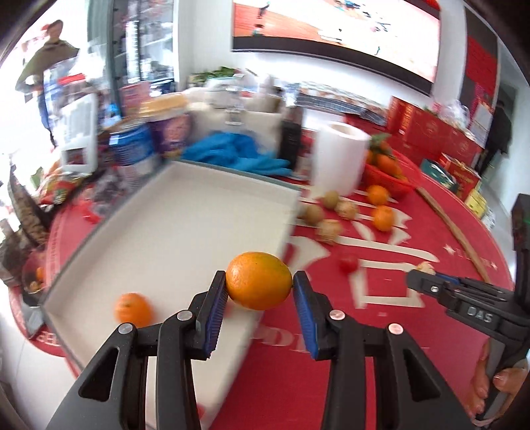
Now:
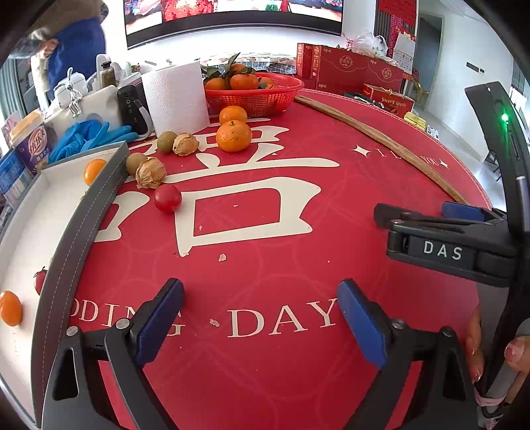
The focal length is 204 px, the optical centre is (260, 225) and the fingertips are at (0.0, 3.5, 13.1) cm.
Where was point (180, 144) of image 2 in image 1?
[348, 210]
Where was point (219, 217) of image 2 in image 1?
[378, 285]
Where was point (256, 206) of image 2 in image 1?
[397, 283]
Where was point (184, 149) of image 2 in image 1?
[349, 216]
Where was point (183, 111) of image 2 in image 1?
[348, 176]
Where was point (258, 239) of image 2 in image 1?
[398, 306]
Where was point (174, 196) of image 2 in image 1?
[358, 263]
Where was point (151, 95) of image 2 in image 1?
[330, 154]
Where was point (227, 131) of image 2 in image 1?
[384, 215]
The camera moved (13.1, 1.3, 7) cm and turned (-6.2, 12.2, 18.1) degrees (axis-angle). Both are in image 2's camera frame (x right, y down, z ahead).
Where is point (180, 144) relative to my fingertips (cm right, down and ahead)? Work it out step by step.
In image 1: (348, 210)
Lens distortion: too large to triangulate
Depth ≈ 19.5 cm
Right of the camera ≈ -8.6 cm
Down from the camera ≈ -8.8 cm
From the fingertips = (right, down, depth) − fingertips = (-8.6, -8.8, 19.5) − (0.0, 3.5, 13.1) = (-8.6, -12.3, 6.4) cm
Would closing now pinch that exact spot? no
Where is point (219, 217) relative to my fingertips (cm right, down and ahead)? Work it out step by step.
In image 1: (378, 285)
Lens distortion: too large to triangulate
Depth ≈ 15.2 cm
Right of the camera = (x − centre x) × depth ÷ focal length = (219 − 260) × 15.2 ÷ 204 = -3.1 cm
Down from the camera = (y − centre y) × depth ÷ focal length = (217 − 225) × 15.2 ÷ 204 = -0.6 cm
From the fingertips = (right, down, depth) − fingertips = (-3.1, -0.6, 15.2) − (0.0, 3.5, 13.1) = (-3.1, -4.1, 2.1) cm
Would closing now pinch that exact spot? no
